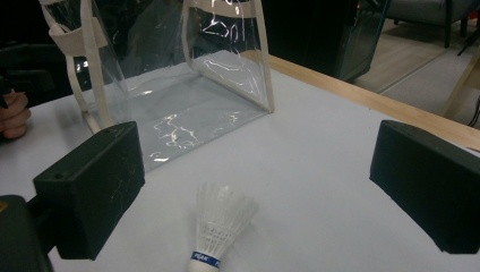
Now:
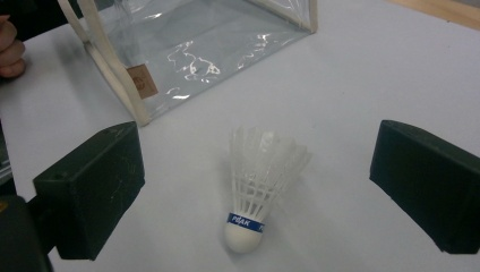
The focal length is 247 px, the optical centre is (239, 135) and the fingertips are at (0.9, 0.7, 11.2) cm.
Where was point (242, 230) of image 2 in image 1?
[202, 265]
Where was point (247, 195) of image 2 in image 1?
[207, 236]
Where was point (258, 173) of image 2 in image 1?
[216, 219]
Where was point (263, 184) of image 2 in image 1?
[220, 227]
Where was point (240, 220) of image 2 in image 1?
[200, 256]
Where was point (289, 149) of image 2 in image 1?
[239, 199]
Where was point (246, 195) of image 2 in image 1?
[206, 236]
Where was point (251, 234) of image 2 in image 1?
[209, 268]
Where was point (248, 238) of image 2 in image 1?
[206, 271]
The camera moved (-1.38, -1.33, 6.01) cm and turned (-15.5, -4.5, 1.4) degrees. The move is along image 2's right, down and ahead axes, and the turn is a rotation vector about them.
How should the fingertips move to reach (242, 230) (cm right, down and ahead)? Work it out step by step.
In image 1: (202, 265)
Lens distortion: small
Without the rotation = (202, 265) rotated by (15.5, 4.5, -1.4) degrees = (226, 189)
Parallax in y = 189 - 230 = -41 px
Pixels from centre = 189 - 135 = 54 px
Depth = (focal length · move down - pixels from centre · move ahead) / parallax = (247 · (-1.33) - 54 · 6.01) / (-41) = (-328.51 - 324.54) / (-41) = -653.05 / (-41) = 15.9 cm
Right of the camera = (x - centre x) · depth / focal length = (242 - 239) · 15.9 / 247 = 0.2 cm
Down from the camera = (y - centre y) · depth / focal length = (230 - 135) · 15.9 / 247 = 6.1 cm
From the fingertips = (right, down, depth) - fingertips = (0.2, 6.1, 15.9) - (0.9, 0.7, 11.2) = (-0.7, 5.4, 4.7) cm
If I closed now, would that point be between the fingertips? no
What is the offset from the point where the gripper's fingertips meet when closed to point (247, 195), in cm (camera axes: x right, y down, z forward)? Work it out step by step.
In image 1: (207, 236)
Lens distortion: small
Without the rotation = (207, 236) rotated by (15.5, 4.5, -1.4) degrees = (230, 164)
Parallax in y = 164 - 195 = -31 px
Pixels from centre = 164 - 135 = 29 px
Depth = (focal length · move down - pixels from centre · move ahead) / parallax = (247 · (-1.33) - 29 · 6.01) / (-31) = (-328.51 - 174.29) / (-31) = -502.8 / (-31) = 16.2 cm
Right of the camera = (x - centre x) · depth / focal length = (247 - 239) · 16.2 / 247 = 0.5 cm
Down from the camera = (y - centre y) · depth / focal length = (195 - 135) · 16.2 / 247 = 3.9 cm
From the fingertips = (right, down, depth) - fingertips = (0.5, 3.9, 16.2) - (0.9, 0.7, 11.2) = (-0.4, 3.2, 5.0) cm
If I closed now, would that point be between the fingertips? no
